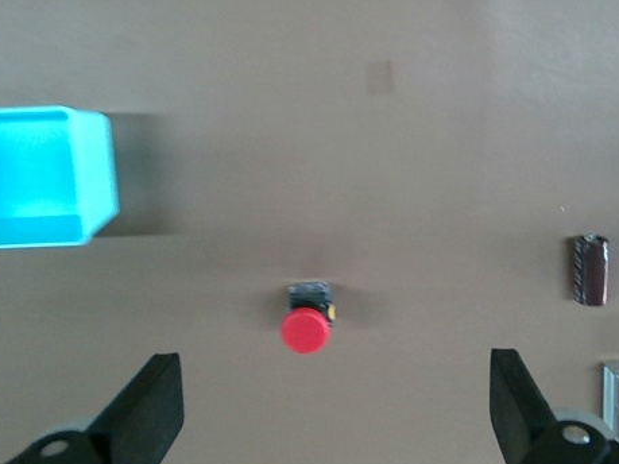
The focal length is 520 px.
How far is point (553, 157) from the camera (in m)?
0.49
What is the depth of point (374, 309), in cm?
49.9
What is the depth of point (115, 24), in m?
0.45
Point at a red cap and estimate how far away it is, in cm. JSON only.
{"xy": [304, 325], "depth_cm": 42.1}
